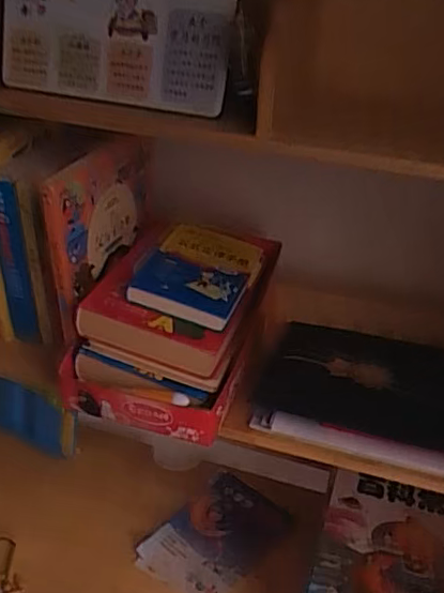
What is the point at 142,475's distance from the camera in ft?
3.210

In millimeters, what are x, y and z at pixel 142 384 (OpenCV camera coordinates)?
(-83, 94, 639)

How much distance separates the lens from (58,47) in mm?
605

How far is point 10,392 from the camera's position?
1.058 metres

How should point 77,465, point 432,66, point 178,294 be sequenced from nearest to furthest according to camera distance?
point 178,294
point 432,66
point 77,465

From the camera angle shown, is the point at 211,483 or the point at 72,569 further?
the point at 211,483

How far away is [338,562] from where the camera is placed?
0.685 m

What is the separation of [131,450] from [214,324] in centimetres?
49.5

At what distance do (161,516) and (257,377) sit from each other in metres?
0.341

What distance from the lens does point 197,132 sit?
0.552 meters

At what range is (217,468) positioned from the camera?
1.001 meters

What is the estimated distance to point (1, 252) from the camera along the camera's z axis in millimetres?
711

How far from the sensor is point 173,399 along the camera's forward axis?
61.1cm

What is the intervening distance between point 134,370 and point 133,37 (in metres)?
0.316

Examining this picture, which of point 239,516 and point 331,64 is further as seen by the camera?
point 239,516

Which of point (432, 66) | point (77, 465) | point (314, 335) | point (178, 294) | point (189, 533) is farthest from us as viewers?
point (77, 465)

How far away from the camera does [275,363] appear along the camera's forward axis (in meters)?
0.730

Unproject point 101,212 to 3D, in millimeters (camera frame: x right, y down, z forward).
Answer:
(-129, -87, 674)

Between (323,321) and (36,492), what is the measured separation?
0.527 metres

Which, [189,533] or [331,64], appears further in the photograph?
[189,533]

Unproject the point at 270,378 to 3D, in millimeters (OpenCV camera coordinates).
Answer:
(56, 96, 705)

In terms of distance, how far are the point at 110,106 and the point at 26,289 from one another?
0.819 feet

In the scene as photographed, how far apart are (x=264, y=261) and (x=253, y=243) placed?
1.03 inches
